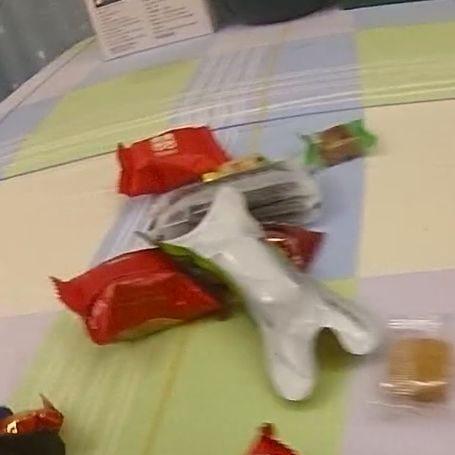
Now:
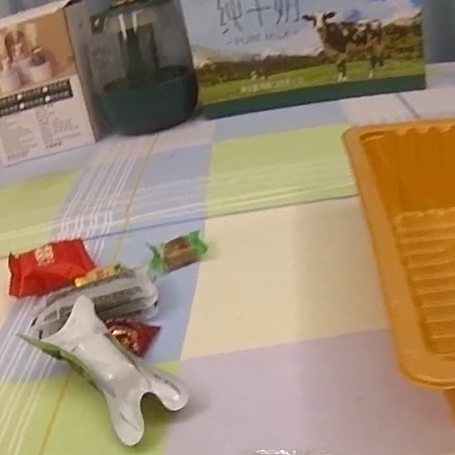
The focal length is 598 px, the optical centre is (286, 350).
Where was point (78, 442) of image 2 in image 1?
[216, 389]
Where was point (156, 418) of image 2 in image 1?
[329, 361]
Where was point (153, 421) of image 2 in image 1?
[325, 366]
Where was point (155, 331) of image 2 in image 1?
[319, 239]
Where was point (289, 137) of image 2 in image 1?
[448, 27]
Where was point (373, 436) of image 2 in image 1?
out of view
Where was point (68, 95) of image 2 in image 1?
out of view
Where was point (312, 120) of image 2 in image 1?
out of view
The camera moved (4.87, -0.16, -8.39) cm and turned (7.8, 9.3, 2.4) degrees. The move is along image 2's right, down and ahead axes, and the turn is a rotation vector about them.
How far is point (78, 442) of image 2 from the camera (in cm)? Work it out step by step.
Match in image 1: (216, 389)
Lens distortion: too large to triangulate
Depth ≈ 30.4 cm
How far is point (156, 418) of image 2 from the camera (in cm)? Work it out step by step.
Match in image 1: (329, 361)
Lens distortion: small
With the camera's turn undone = (329, 361) rotated by (-7.8, -9.3, -2.4) degrees = (234, 444)
Parallax in x = 234 - 156 = 78 px
Pixels from centre = 234 - 286 = -52 px
Depth = (focal length × move right - pixels from centre × move ahead) / parallax = (598 × 4.87 - (-52) × (-8.39)) / 78 = (2912.26 - 436.28) / 78 = 2475.98 / 78 = 31.7 cm
